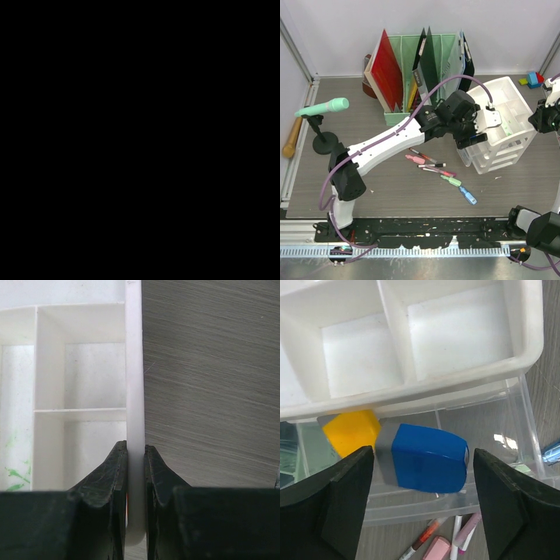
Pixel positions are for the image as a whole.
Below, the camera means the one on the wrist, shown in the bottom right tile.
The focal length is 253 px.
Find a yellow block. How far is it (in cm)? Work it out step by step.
Pixel: (352, 431)
Opposite edges: (327, 438), (379, 424)
Span in the image = √((379 − 327)² + (438 − 424)²) = 54 px
True span ≈ 4.7 cm
Distance from the camera = focal length × true span ÷ span in the image = 253 × 4.7 ÷ 54 = 22.0 cm
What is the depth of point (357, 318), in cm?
15.5
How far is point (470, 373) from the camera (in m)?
0.13
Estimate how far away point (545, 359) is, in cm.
33.0
